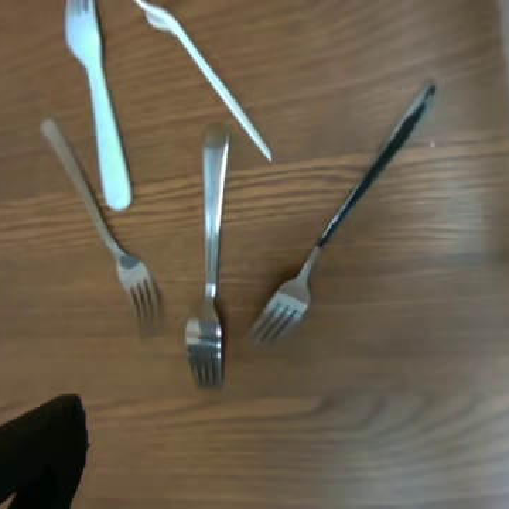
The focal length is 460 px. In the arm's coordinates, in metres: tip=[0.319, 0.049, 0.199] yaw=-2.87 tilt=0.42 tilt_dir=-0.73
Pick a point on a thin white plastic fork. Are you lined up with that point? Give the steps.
Thin white plastic fork: pixel (161, 20)
Spot straight below the gripper: (386, 274)
Gap right in the image ~ -0.154 m
Gap up in the image ~ 0.167 m
Image right, in the arm's axes = (cos(yaw), sin(yaw)) = (cos(-2.87), sin(-2.87)) = (-0.963, -0.268)
Image up, in the arm's axes = (-sin(yaw), cos(yaw)) = (0.268, -0.963)
Move = gap right * image right + gap up * image up = -0.154 * (-0.963, -0.268) + 0.167 * (0.268, -0.963) = (0.193, -0.120) m
Goal = tip + move = (0.319, 0.049) + (0.193, -0.120) = (0.512, -0.071) m
Length of the move = sqrt(0.193**2 + (-0.120)**2) = 0.227 m
Lined up (within 0.02 m)? 0.227 >= 0.02, so no
